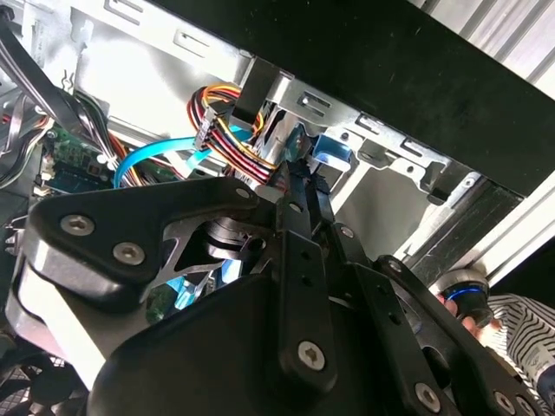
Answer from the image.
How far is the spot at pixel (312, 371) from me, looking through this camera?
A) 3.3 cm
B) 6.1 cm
B
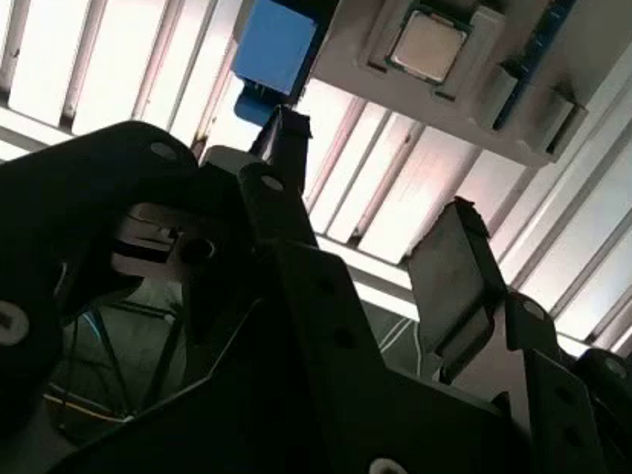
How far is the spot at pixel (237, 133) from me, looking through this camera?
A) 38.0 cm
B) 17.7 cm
A
